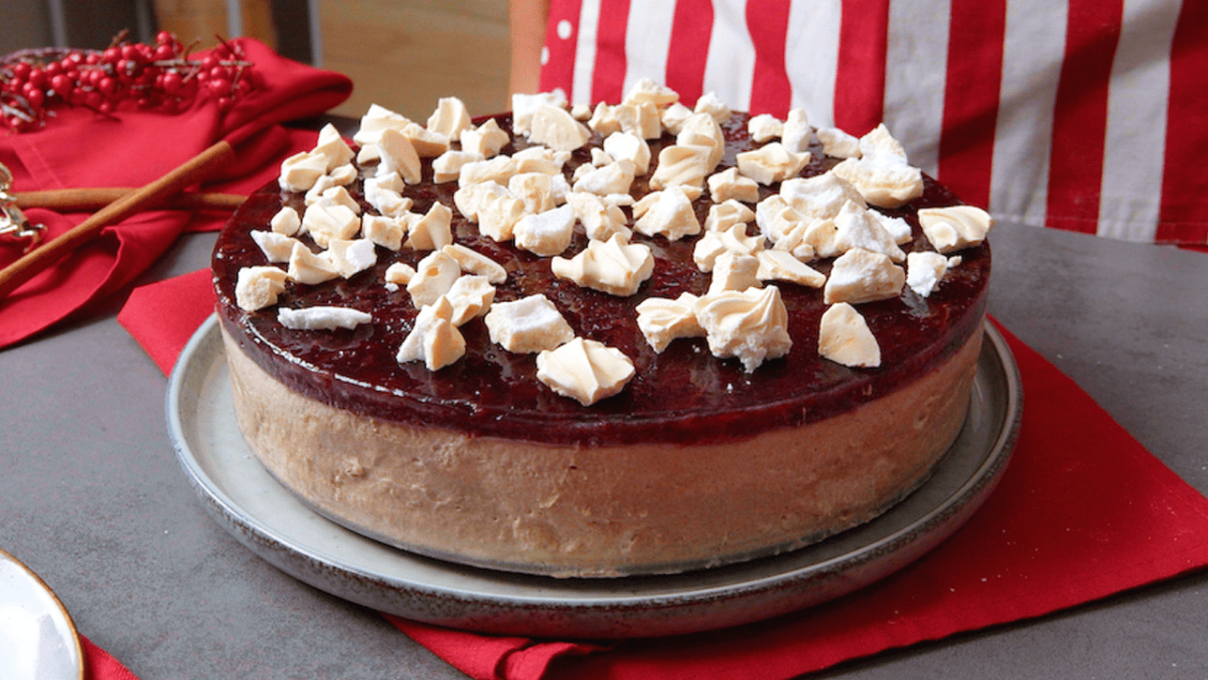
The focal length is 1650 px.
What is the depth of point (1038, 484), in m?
0.566
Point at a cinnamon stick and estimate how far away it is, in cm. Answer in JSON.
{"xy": [119, 191], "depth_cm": 76.5}
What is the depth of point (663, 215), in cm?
58.0
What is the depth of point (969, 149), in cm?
87.4
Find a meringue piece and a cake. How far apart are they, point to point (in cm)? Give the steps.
Meringue piece: at (608, 266), depth ≈ 53.8 cm
Cake: at (599, 329), depth ≈ 51.5 cm
Offset in the image plane ≈ 2.1 cm
Depth offset = 53.8 - 51.5 = 2.3 cm
Distance = √(offset in the image plane² + depth offset²) = √(2.1² + 2.3²) = 3.1 cm
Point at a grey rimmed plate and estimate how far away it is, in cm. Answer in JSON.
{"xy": [548, 595], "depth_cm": 48.4}
